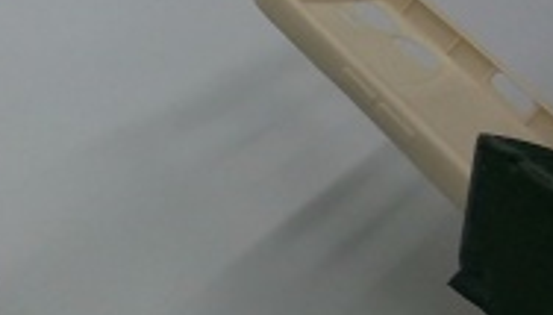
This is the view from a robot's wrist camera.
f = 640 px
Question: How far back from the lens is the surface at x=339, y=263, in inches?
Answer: 10.6 inches or so.

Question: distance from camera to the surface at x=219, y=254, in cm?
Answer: Roughly 26.5 centimeters.

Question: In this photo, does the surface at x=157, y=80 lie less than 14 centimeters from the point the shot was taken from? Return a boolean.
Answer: false

